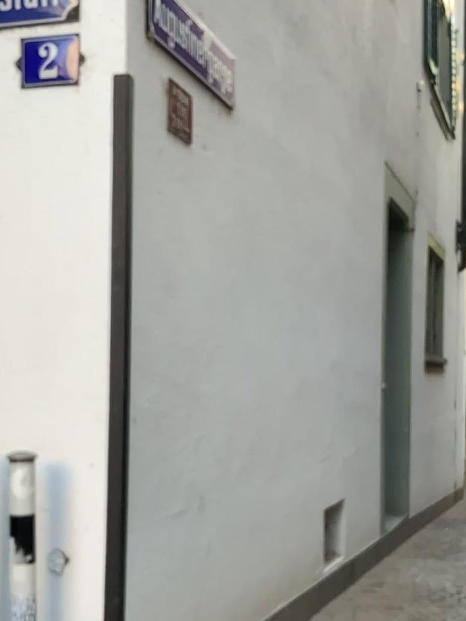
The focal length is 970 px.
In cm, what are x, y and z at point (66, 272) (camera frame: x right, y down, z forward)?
(-52, -12, 309)

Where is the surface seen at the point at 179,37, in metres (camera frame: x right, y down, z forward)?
(-0.19, -0.96, 3.55)

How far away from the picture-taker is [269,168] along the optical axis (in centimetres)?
465

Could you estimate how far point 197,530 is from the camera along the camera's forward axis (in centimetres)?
366

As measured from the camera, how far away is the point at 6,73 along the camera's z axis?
10.6ft

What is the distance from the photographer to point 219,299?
395cm

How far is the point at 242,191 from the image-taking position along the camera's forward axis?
13.9 ft

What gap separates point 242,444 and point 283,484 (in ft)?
2.36

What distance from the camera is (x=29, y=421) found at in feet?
10.2

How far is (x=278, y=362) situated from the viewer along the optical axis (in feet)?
15.6

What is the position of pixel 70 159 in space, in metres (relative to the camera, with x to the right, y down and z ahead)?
(-0.51, -0.47, 3.12)

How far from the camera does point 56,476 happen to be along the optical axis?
3046 millimetres

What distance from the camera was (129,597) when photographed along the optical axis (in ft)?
10.00
